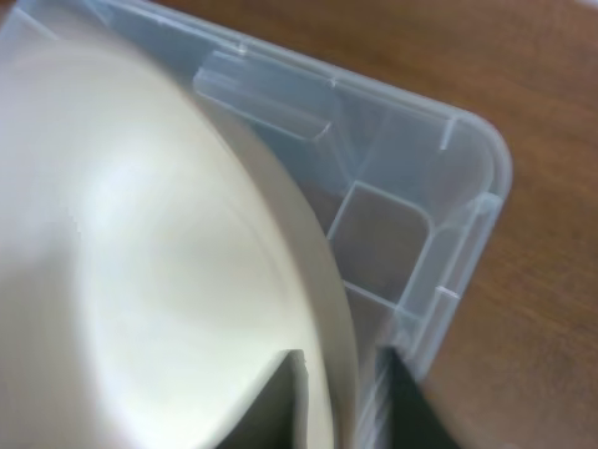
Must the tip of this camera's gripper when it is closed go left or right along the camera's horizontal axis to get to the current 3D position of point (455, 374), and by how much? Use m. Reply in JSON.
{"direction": "right", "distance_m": 0.103}

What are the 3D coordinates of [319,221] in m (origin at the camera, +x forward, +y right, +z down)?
(0.316, 0.017, -0.002)

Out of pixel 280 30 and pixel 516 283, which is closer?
pixel 516 283

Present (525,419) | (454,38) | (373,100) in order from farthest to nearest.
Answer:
1. (454,38)
2. (525,419)
3. (373,100)

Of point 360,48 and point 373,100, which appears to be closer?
point 373,100

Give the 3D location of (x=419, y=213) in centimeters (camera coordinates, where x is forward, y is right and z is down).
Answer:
(30.0, 9.1, -0.8)

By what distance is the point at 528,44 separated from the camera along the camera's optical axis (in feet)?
1.000

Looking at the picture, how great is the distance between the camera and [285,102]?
0.743 ft

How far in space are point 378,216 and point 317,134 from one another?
0.095 meters

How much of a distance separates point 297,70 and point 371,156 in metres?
0.092

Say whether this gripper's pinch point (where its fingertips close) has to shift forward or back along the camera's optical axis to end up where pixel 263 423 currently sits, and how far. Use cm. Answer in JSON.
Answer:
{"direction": "back", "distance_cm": 3.2}

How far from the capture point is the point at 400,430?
0.061 m

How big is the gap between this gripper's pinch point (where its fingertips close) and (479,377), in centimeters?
22.5

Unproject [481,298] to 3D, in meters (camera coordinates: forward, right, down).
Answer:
(0.281, 0.132, 0.053)

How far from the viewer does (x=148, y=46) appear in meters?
0.247

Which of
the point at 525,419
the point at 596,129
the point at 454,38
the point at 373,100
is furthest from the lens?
the point at 454,38

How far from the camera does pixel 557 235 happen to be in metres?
0.276

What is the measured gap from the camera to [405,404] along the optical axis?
6.6cm

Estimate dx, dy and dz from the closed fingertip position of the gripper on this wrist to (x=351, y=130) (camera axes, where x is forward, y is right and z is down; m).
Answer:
(0.139, 0.024, -0.089)

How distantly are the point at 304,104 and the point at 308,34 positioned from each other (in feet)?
0.549

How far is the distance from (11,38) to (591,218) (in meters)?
0.382

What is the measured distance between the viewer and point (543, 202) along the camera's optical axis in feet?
0.926

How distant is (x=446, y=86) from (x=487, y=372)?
21.8 centimetres

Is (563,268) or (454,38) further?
(454,38)

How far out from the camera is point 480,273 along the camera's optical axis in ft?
0.932

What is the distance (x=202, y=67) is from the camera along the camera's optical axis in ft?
0.778

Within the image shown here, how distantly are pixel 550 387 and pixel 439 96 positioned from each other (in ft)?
0.747
